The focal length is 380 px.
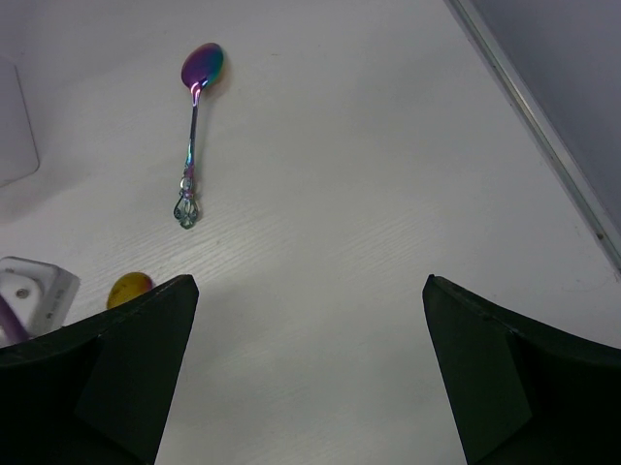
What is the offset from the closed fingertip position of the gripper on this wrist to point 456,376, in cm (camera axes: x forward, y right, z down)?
(-3.4, 4.5, 2.3)

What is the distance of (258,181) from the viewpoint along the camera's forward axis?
0.38m

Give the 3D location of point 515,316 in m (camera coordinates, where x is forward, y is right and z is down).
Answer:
(0.097, 0.054, 0.022)

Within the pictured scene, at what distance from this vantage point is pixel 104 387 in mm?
86

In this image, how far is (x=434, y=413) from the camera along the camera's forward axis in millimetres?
327

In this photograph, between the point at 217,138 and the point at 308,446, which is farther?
the point at 217,138

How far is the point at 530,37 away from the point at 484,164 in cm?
13.9

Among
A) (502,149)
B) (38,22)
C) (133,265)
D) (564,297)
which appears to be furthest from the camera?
(38,22)

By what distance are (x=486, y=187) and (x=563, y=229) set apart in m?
0.07

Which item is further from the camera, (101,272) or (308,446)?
(101,272)

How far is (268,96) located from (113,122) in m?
0.17

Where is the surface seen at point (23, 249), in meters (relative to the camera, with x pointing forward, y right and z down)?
(0.396, -0.297, 0.020)

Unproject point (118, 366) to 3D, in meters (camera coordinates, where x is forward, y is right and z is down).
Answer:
(0.092, -0.046, 0.033)

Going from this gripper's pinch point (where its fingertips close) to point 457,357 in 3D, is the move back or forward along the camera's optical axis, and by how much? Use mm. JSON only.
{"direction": "back", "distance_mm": 35}

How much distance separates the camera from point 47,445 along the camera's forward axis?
0.227 ft

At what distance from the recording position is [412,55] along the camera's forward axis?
37.7 cm

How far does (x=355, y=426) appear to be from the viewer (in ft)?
1.09

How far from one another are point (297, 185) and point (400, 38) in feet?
0.60

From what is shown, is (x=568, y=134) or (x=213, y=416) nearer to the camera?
(x=213, y=416)

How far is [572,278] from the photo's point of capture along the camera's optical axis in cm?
33.0

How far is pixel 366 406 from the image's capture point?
33.5cm

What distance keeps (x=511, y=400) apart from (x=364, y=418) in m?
0.28

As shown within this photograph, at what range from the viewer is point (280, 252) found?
364 millimetres

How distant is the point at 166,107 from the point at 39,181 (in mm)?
160

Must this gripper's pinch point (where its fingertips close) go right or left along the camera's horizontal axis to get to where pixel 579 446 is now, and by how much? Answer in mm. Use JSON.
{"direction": "right", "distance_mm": 47}

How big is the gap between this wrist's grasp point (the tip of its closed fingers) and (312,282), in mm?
209

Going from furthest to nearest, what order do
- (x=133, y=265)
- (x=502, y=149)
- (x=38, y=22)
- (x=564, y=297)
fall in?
(x=38, y=22), (x=133, y=265), (x=502, y=149), (x=564, y=297)
